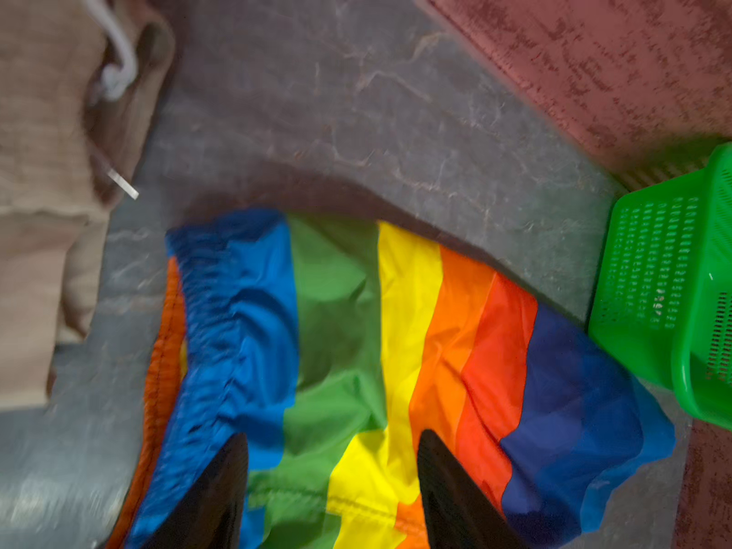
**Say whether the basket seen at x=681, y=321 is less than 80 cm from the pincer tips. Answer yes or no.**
Yes.

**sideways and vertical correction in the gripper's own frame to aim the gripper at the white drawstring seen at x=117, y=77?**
Left 9.9 cm; up 9.9 cm.

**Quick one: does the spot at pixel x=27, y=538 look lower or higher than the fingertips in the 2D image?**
Lower.

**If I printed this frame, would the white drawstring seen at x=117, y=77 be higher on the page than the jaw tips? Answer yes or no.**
Yes.

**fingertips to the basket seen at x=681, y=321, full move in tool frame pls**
Right 32.5 cm; down 7.7 cm; forward 17.0 cm.

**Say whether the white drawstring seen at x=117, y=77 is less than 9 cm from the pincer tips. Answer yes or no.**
No.

